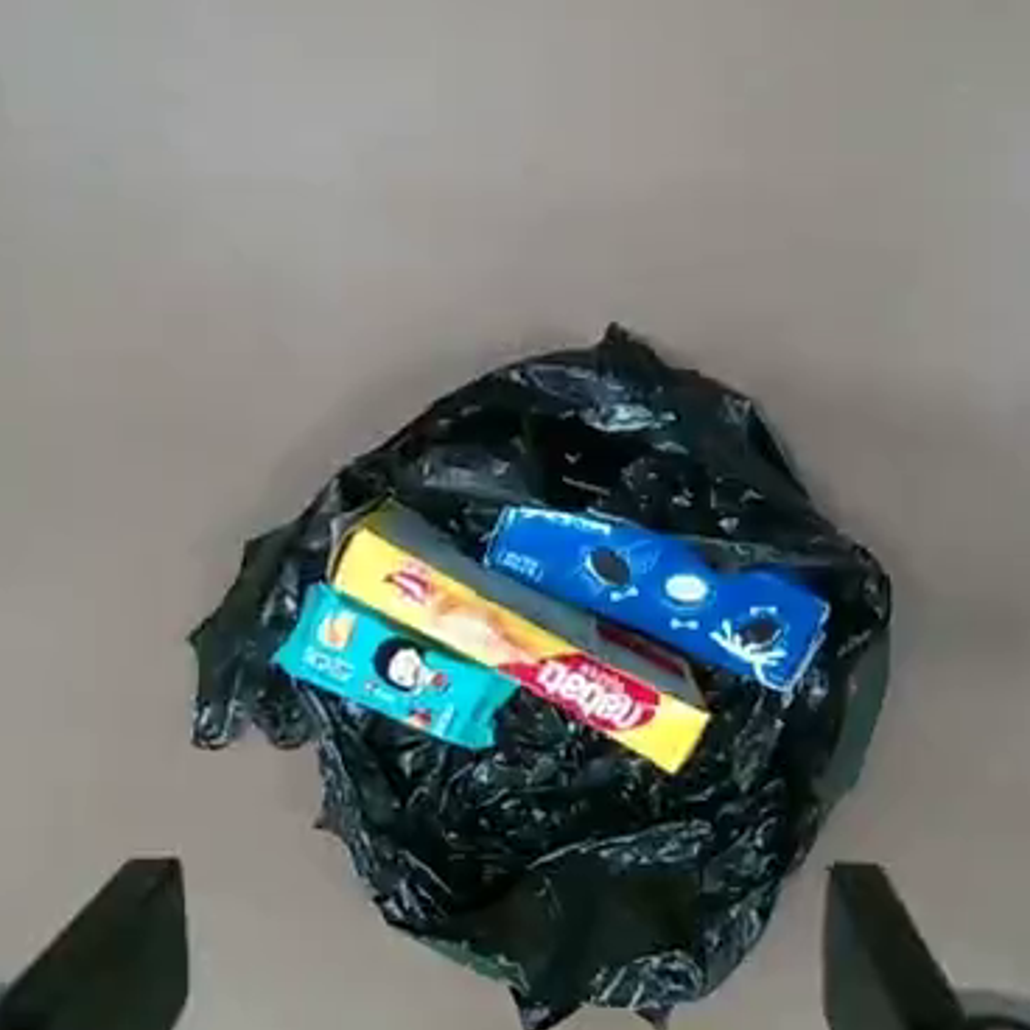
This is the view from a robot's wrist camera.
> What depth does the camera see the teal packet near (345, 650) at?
0.594 meters
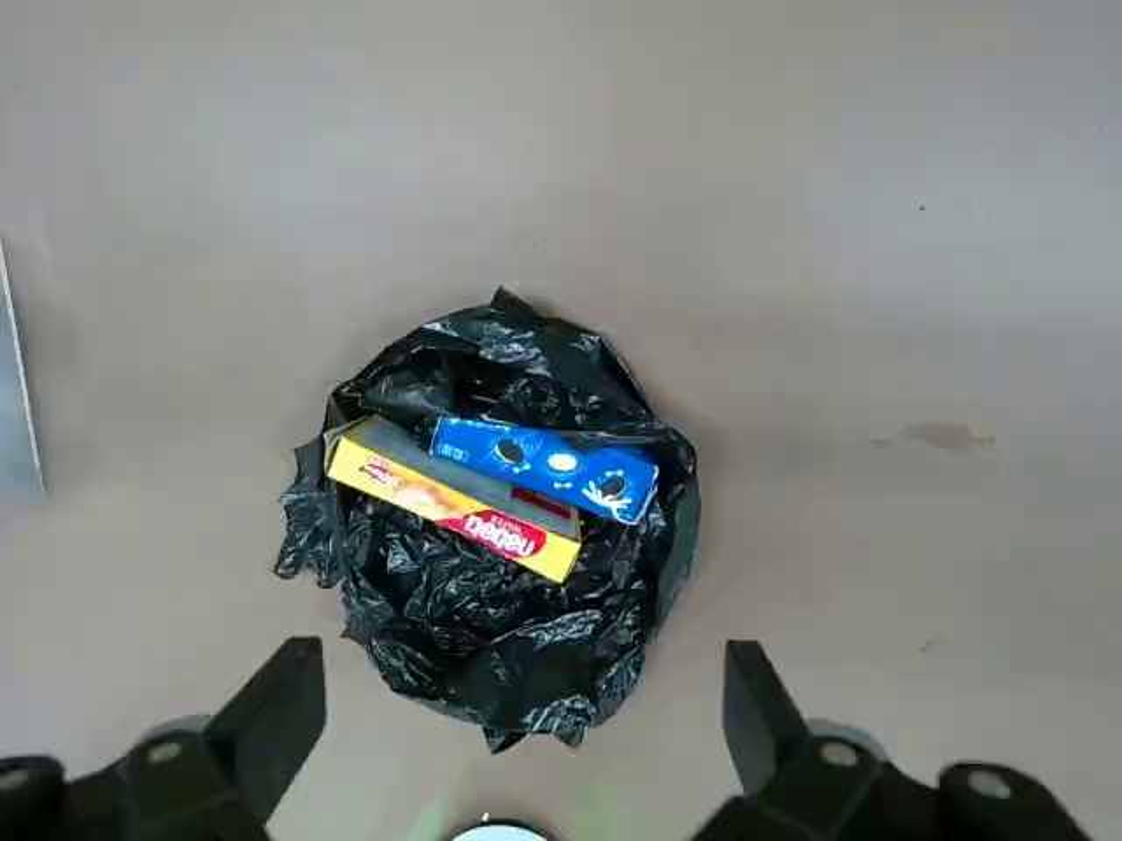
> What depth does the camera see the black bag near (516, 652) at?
0.617 meters
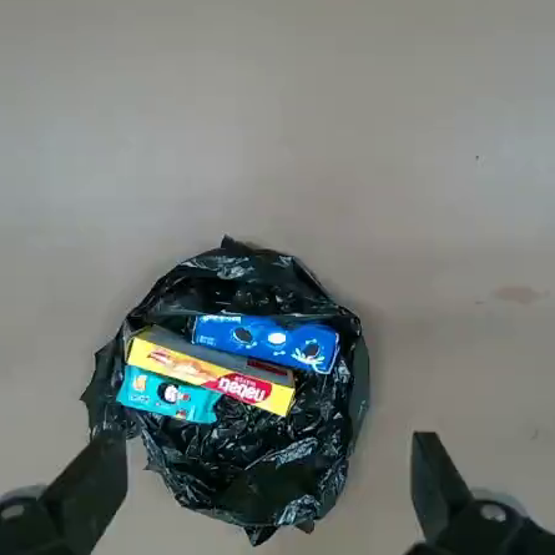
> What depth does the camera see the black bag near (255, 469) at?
0.658 meters
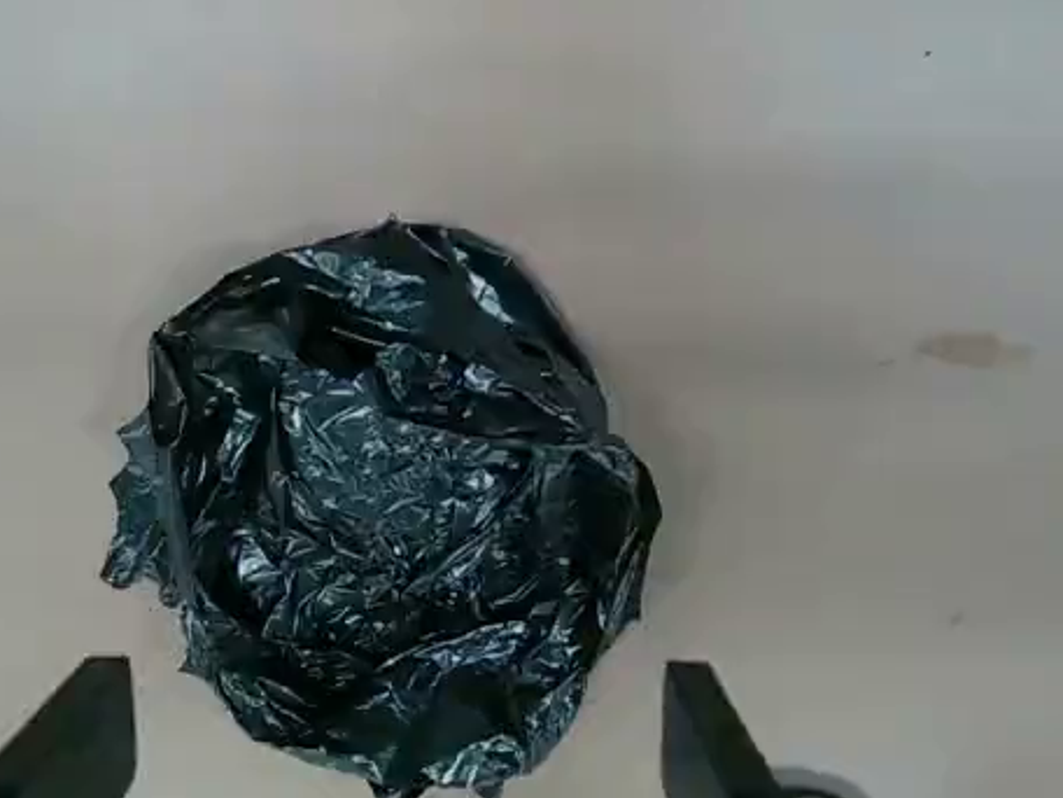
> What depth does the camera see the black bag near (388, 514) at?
0.608 meters
